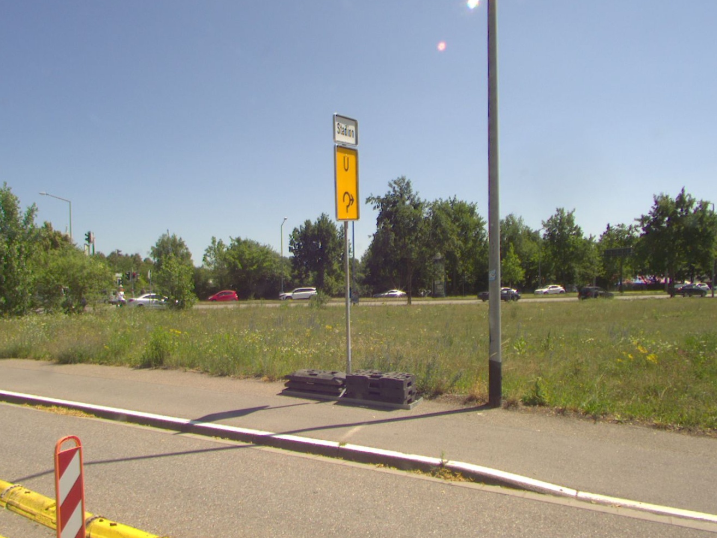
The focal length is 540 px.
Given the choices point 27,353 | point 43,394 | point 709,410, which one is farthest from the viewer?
point 27,353

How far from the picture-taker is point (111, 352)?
10349mm

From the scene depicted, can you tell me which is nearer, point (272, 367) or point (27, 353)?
point (272, 367)

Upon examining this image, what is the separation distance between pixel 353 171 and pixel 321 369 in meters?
3.25

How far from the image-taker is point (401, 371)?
7394 millimetres

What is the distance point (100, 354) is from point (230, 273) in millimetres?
57478

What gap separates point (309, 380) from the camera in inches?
280

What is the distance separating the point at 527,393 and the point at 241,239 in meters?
62.2

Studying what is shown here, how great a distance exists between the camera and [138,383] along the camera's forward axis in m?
8.08

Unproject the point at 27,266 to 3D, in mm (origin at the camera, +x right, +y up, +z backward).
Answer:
(-15221, 130, -23512)

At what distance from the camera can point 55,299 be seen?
24.3 m

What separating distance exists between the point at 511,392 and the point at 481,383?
1.26 feet

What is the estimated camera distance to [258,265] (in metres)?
68.1

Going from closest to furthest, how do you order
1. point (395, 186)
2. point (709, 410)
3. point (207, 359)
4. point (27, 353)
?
point (709, 410), point (207, 359), point (27, 353), point (395, 186)

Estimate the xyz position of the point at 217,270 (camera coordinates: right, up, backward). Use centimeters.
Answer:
(-1839, -18, -6853)

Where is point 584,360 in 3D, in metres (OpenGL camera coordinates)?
(4.04, -1.59, -9.99)

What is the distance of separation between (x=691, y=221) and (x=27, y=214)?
185ft

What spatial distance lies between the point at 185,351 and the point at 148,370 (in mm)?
1074

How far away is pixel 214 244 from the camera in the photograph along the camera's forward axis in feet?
230

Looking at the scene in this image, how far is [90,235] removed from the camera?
4213 centimetres

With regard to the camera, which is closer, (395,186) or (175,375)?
(175,375)

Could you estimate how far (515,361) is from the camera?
382 inches

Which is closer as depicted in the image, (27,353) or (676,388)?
(676,388)
